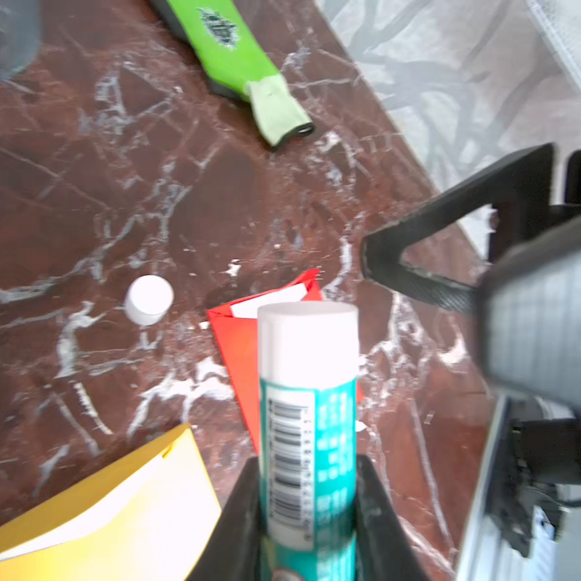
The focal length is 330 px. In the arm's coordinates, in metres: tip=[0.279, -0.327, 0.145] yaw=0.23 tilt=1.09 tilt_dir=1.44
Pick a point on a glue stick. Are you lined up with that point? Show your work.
Glue stick: pixel (307, 403)
Going straight down, the gripper lands at: (309, 473)
Offset right in the image ≈ -0.023 m
Offset up in the image ≈ 0.011 m
Image right, in the arm's axes = (cos(yaw), sin(yaw)) = (cos(0.23), sin(0.23)) = (0.974, 0.228)
Image up, in the arm's axes = (-sin(yaw), cos(yaw)) = (-0.228, 0.974)
Move = offset right · image right + offset up · image up = -0.023 · (0.974, 0.228) + 0.011 · (-0.228, 0.974) = (-0.025, 0.005) m
Goal = tip + move = (0.279, -0.327) + (-0.025, 0.005) = (0.254, -0.322) m
Distance to move = √((-0.025)² + 0.005²) = 0.025 m
Lined up (within 0.02 m)? 0.025 ≥ 0.02, so no
